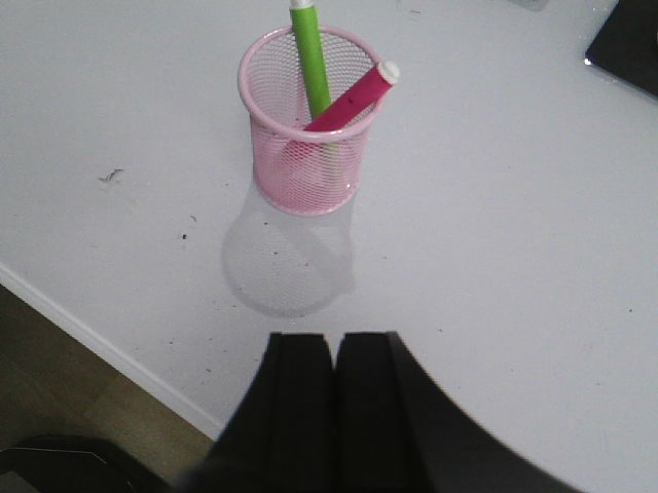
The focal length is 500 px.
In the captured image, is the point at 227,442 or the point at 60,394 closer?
the point at 227,442

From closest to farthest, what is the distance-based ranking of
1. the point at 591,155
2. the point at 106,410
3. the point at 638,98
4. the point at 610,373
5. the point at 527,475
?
the point at 527,475 → the point at 610,373 → the point at 591,155 → the point at 638,98 → the point at 106,410

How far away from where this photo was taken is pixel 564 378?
1.103 feet

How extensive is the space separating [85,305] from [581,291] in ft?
1.12

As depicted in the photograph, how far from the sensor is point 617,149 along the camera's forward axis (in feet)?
1.40

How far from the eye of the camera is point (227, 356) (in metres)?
0.32

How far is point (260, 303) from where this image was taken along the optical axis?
34.2cm

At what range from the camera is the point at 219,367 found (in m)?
0.32

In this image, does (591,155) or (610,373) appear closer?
(610,373)

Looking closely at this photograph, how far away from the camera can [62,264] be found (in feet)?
1.12

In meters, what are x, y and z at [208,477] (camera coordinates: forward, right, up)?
(0.073, -0.017, -0.035)

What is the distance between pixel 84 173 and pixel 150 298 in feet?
0.37

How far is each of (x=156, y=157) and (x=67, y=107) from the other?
0.09 m

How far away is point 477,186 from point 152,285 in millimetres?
253

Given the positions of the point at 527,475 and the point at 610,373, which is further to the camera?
the point at 610,373

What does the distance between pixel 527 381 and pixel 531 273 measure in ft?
0.26

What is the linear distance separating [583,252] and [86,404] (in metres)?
0.87

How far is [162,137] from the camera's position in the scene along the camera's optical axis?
39.4 cm

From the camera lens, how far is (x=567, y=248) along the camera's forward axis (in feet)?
1.25

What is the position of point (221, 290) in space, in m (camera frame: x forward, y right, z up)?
(0.343, -0.071, -0.038)

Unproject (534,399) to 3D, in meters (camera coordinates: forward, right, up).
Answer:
(0.329, 0.134, -0.106)

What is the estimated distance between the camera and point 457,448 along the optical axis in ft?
0.25

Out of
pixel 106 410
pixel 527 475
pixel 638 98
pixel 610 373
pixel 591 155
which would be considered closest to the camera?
pixel 527 475
